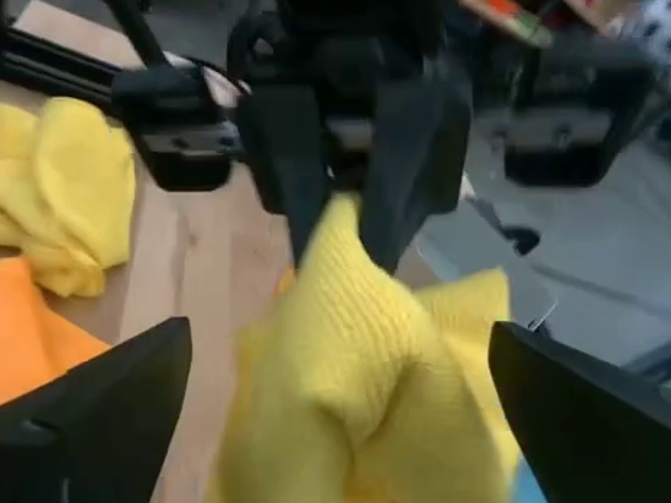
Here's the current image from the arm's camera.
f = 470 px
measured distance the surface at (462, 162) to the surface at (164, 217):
0.368 metres
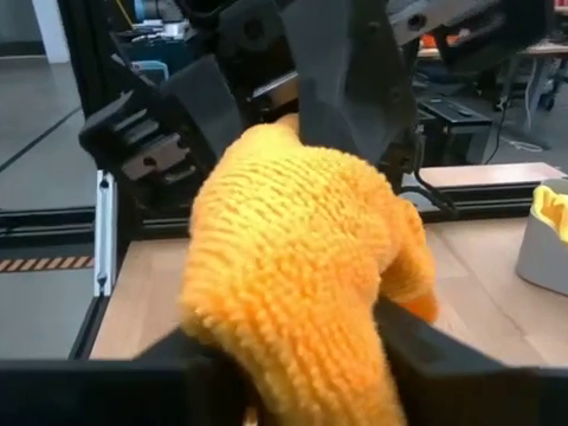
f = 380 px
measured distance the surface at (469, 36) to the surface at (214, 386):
0.159 metres
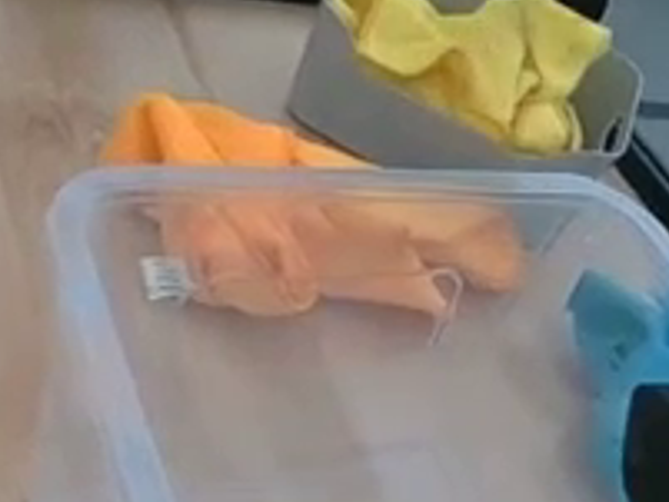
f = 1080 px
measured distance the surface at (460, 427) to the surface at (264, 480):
0.116 metres
